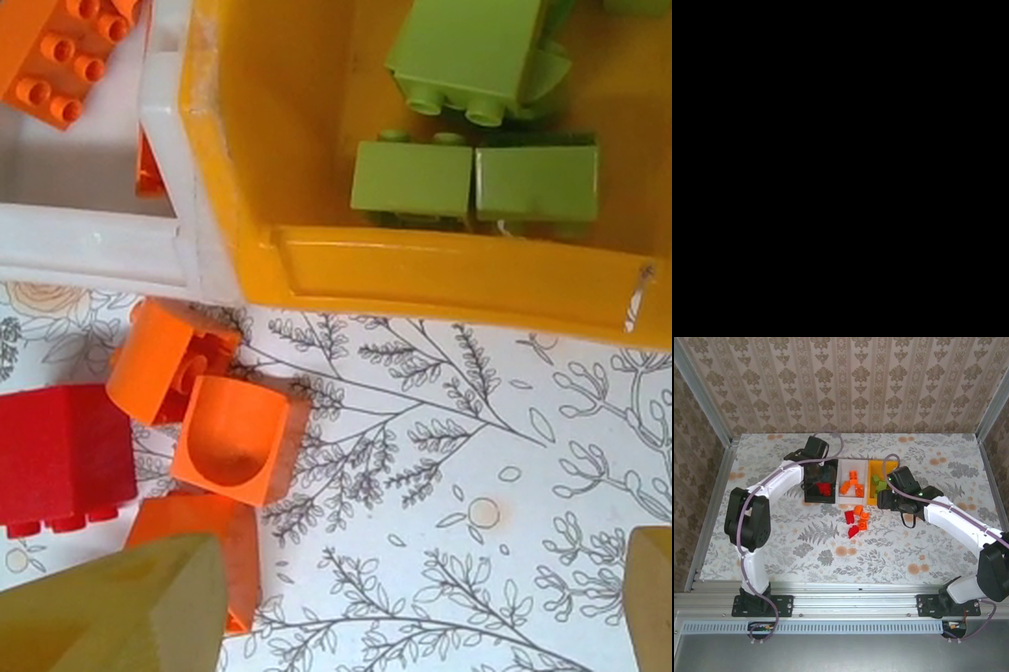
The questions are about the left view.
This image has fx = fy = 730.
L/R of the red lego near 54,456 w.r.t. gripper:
left
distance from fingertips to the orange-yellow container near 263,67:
0.129 m
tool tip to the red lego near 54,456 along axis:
0.100 m
